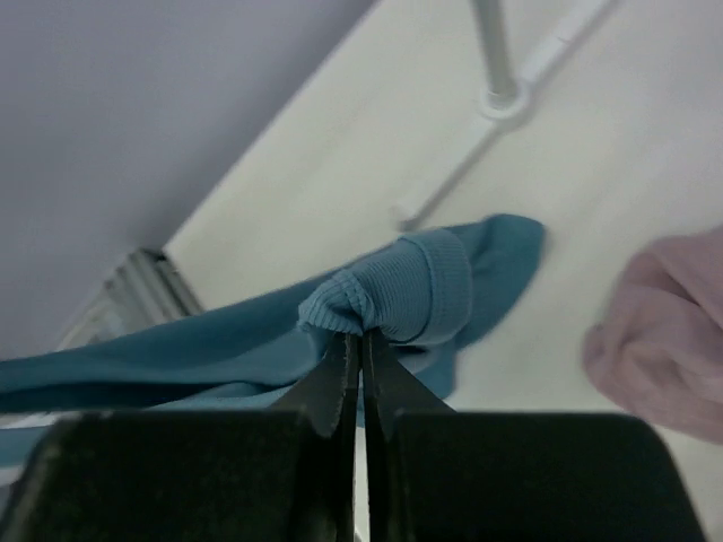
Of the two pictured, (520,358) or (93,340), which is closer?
(520,358)

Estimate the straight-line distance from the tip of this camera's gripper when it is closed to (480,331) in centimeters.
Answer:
31.2

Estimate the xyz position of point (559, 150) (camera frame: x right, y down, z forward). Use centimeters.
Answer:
(20.5, -13.2, 46.5)

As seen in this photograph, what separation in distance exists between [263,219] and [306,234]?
79mm

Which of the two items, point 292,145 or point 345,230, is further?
point 292,145

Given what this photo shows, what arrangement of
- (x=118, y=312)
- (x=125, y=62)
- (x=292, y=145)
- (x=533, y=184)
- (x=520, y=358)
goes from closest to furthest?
(x=520, y=358), (x=533, y=184), (x=125, y=62), (x=292, y=145), (x=118, y=312)

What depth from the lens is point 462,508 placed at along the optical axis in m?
0.030

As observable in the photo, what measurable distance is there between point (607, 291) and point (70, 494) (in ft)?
1.465

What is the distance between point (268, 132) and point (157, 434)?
675 mm

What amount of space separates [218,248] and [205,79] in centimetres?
23.3

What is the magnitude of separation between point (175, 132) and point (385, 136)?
30.2 cm

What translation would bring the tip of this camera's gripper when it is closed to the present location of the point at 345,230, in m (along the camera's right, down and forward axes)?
(-0.024, -0.075, 0.396)

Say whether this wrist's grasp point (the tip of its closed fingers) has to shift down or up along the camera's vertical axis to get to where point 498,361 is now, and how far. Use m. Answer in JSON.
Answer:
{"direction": "down", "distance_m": 0.064}

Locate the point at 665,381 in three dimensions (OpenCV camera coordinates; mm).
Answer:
(245, 86, 358)

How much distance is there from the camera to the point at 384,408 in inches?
3.08

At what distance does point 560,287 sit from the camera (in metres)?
0.423

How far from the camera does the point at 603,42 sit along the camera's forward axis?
1.577ft

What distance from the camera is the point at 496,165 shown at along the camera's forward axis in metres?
0.489

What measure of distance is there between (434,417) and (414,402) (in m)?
0.049

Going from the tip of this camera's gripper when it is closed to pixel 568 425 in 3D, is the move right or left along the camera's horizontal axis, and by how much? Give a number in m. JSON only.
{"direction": "right", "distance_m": 0.017}

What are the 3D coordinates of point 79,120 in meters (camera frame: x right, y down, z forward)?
(-0.351, -0.191, 0.536)

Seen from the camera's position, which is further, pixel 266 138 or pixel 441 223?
pixel 266 138

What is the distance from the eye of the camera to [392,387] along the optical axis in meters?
0.090

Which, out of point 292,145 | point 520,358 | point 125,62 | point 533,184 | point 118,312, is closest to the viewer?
point 520,358

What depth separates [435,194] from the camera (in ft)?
1.608

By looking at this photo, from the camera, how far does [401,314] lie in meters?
0.140

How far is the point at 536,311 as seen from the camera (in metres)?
0.426
